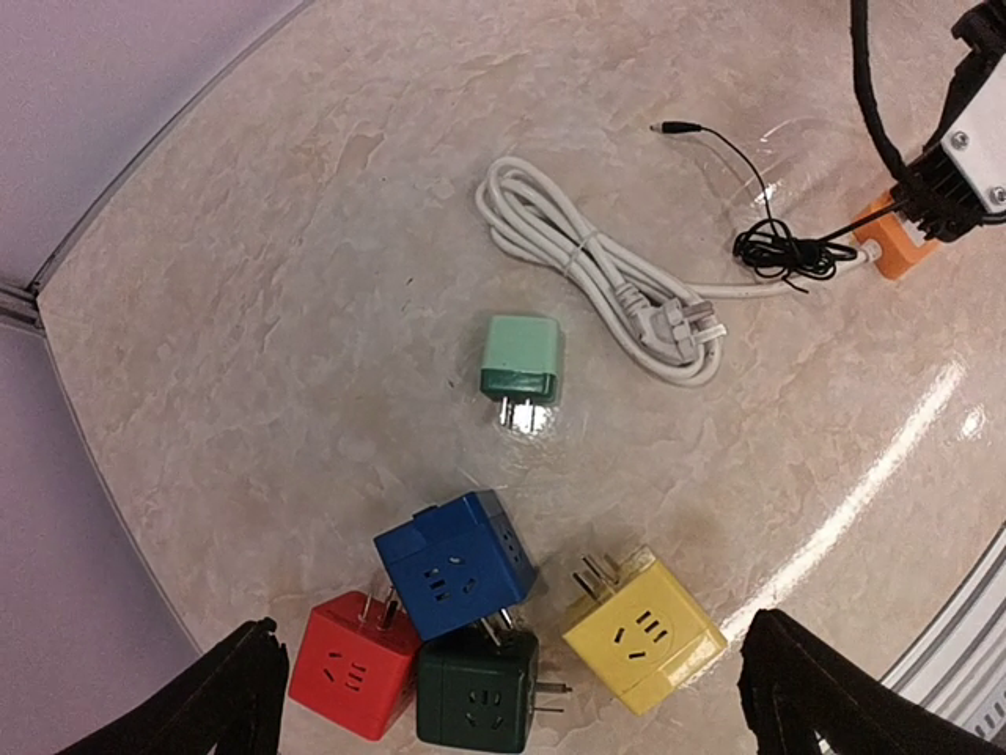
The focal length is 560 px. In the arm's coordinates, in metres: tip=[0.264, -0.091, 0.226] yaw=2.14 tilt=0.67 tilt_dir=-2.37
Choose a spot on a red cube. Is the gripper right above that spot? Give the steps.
Red cube: pixel (354, 669)
Spot straight below the gripper: (570, 542)
Gap right in the picture ≈ -0.108 m
Gap up in the picture ≈ -0.065 m
Picture right, in the arm's axes = (cos(yaw), sin(yaw)) = (cos(2.14), sin(2.14)) = (-0.539, 0.842)
Picture up, in the arm's axes = (-sin(yaw), cos(yaw)) = (-0.842, -0.539)
Move = gap right * picture right + gap up * picture up = -0.108 * (-0.539, 0.842) + (-0.065) * (-0.842, -0.539) = (0.113, -0.056) m
Target = tip + move = (0.264, -0.091) + (0.113, -0.056) = (0.377, -0.147) m
Distance to move = sqrt(0.113^2 + (-0.056)^2) = 0.126 m
Lined up (within 0.02 m)? 0.126 >= 0.02, so no
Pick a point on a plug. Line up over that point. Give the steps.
Plug: pixel (637, 628)
Spot straight below the gripper: (570, 542)
Gap right in the picture ≈ 0.034 m
Gap up in the picture ≈ -0.037 m
Picture right, in the arm's axes = (cos(yaw), sin(yaw)) = (cos(2.14), sin(2.14)) = (-0.539, 0.842)
Picture up, in the arm's axes = (-sin(yaw), cos(yaw)) = (-0.842, -0.539)
Move = gap right * picture right + gap up * picture up = 0.034 * (-0.539, 0.842) + (-0.037) * (-0.842, -0.539) = (0.013, 0.049) m
Target = tip + move = (0.264, -0.091) + (0.013, 0.049) = (0.277, -0.042) m
Distance to move = sqrt(0.013^2 + 0.049^2) = 0.051 m
Already lined up (within 0.02 m)? 0.051 >= 0.02, so no
